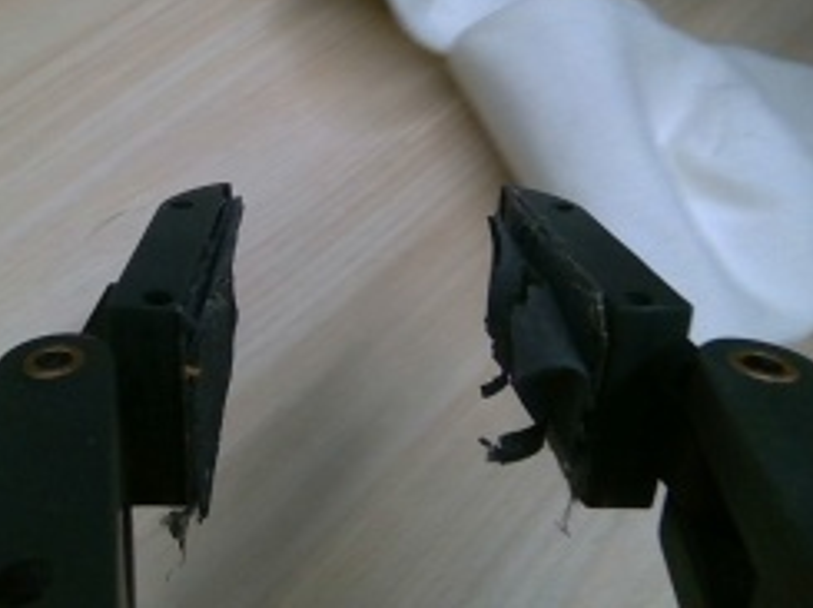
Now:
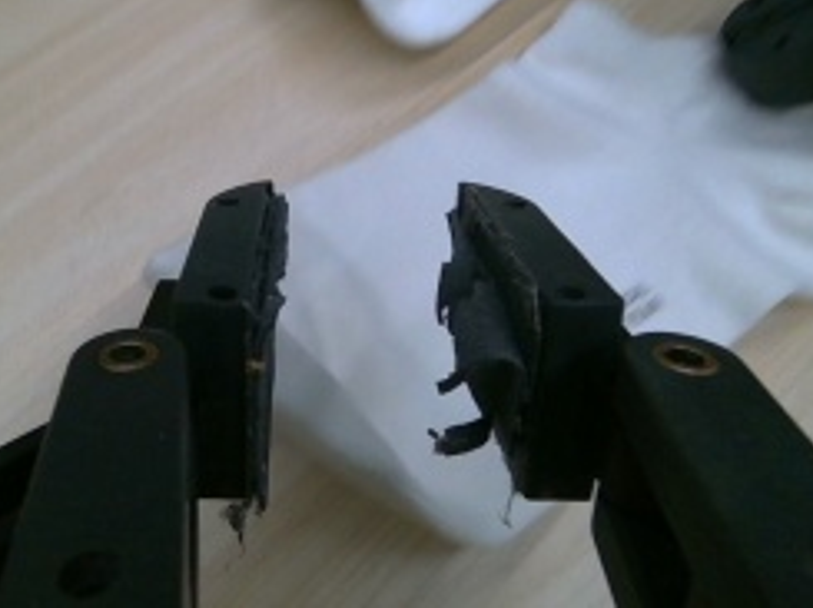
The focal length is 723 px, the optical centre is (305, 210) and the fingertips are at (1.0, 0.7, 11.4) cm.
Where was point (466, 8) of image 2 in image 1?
[498, 15]
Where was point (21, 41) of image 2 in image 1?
[25, 51]
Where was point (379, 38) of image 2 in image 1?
[410, 46]
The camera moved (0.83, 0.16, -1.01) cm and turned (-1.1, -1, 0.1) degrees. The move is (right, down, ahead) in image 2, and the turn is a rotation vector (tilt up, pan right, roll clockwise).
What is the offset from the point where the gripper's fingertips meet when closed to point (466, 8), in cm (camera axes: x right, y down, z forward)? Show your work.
Same point in image 1: (498, 15)
Lens distortion: small
Without the rotation = (498, 15) rotated by (1.1, 1, -0.1) degrees = (512, -1)
Parallax in x = 512 - 466 = 46 px
Pixels from centre = 512 - 305 = 207 px
Depth = (focal length * move right - pixels from centre * move ahead) / parallax = (723 * 0.83 - 207 * (-1.01)) / 46 = (600.09 - (-209.07)) / 46 = 809.16 / 46 = 17.6 cm
Right of the camera = (x - centre x) * depth / focal length = (466 - 305) * 17.6 / 723 = 3.9 cm
Down from the camera = (y - centre y) * depth / focal length = (8 - 210) * 17.6 / 723 = -4.9 cm
Offset = (right, down, depth) - fingertips = (3.9, -4.9, 17.6) - (1.0, 0.7, 11.4) = (2.9, -5.6, 6.2) cm
Between the fingers? no
